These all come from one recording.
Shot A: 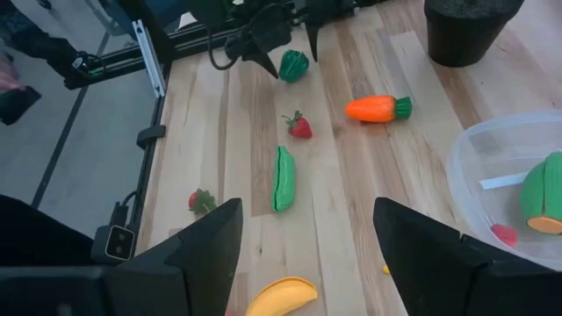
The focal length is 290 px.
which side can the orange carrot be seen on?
Right.
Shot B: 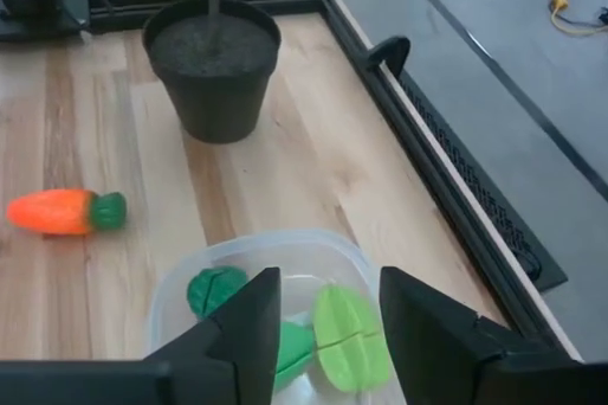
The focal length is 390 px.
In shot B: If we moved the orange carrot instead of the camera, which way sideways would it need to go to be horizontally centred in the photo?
Right.
